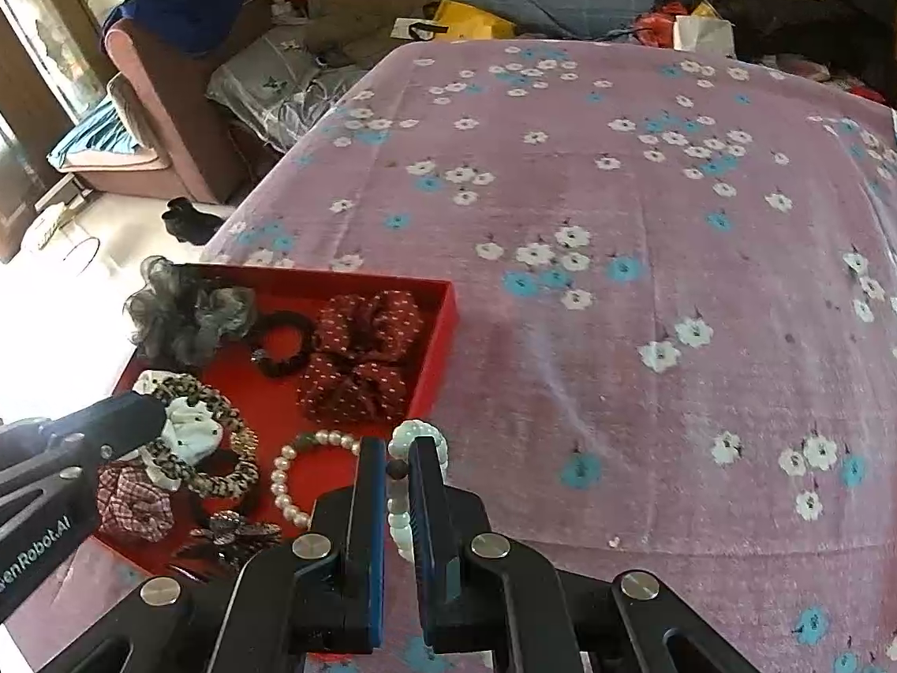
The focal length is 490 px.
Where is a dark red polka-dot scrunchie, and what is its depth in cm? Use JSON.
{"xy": [364, 339], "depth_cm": 31.1}
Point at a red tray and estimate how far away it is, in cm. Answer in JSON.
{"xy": [267, 407], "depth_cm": 32.2}
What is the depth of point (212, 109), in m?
1.645
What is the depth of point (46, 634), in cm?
24.4
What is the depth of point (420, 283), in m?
0.313
